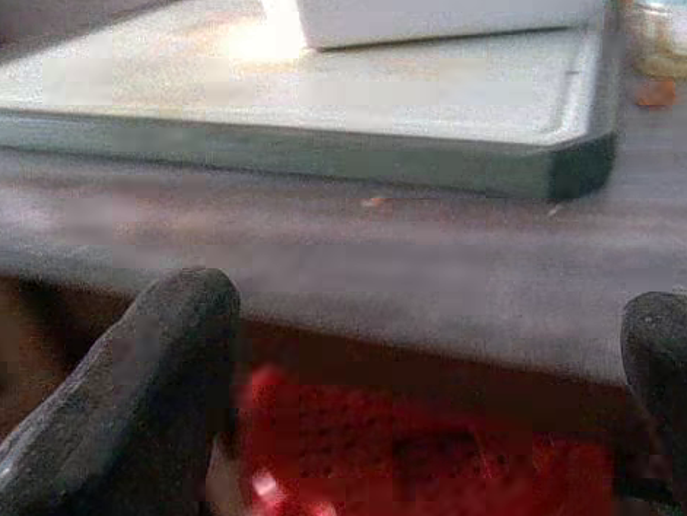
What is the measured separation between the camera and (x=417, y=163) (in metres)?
0.227

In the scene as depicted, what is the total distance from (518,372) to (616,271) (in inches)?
1.80

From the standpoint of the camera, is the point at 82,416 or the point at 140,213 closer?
the point at 82,416

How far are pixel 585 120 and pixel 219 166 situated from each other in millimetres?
156

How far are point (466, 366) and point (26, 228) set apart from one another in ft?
0.607

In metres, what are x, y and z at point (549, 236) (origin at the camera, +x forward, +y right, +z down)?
(0.197, 0.071, -0.007)

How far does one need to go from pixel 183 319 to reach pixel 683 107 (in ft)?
0.934

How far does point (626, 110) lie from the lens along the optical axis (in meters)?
0.281

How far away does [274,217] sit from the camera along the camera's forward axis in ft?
0.753

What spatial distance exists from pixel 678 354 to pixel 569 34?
296 mm

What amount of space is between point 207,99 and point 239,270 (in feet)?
0.389

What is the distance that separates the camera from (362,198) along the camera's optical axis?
0.764ft

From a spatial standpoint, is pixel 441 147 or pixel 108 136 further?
pixel 108 136

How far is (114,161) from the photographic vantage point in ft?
0.955

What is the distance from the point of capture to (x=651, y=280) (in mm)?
172

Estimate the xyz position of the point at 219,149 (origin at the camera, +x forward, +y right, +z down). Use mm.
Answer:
(265, -53, -48)

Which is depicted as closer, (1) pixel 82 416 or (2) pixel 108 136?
(1) pixel 82 416

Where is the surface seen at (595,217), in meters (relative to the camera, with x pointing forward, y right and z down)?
(0.204, 0.090, -0.014)

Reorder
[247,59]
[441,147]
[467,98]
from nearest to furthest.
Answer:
[441,147] < [467,98] < [247,59]

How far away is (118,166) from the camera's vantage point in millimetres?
284

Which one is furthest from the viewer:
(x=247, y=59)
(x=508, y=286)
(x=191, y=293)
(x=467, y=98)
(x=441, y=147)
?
(x=247, y=59)

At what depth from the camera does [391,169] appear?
233mm

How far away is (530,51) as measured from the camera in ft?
1.001
